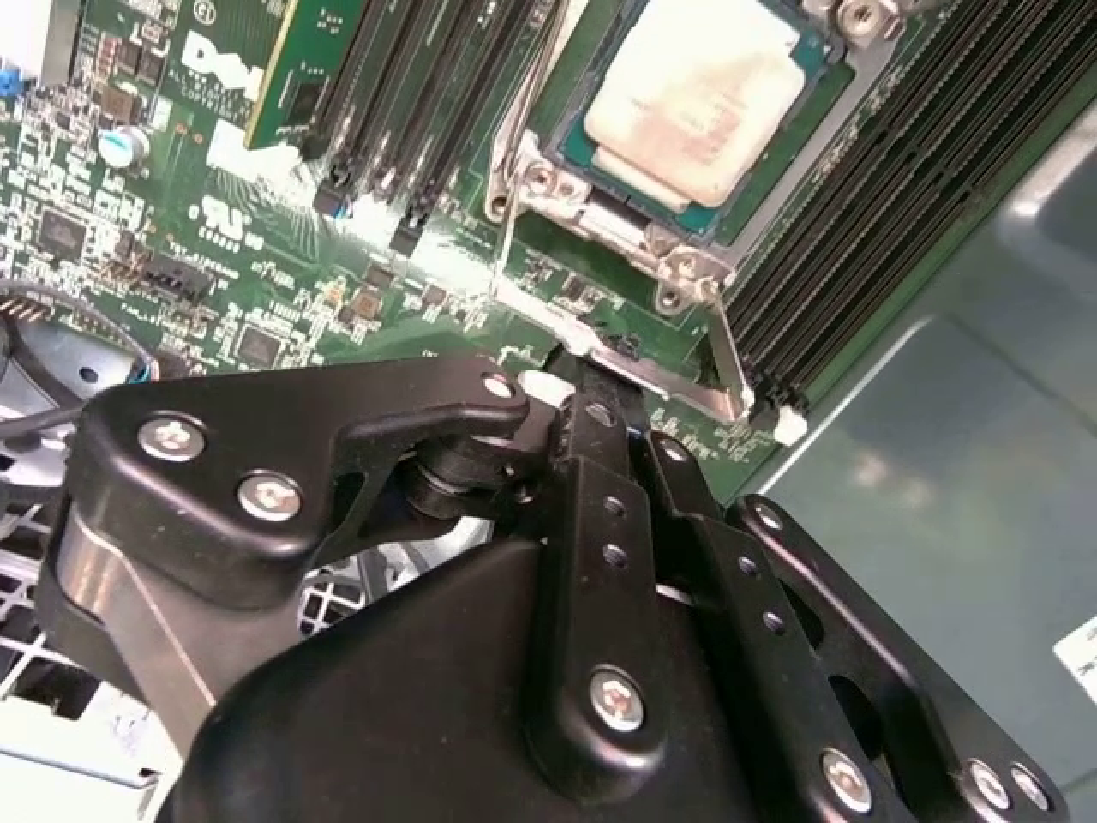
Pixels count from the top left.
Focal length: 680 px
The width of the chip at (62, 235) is 1.2 centimeters.
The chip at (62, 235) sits 18.5 centimeters from the camera.
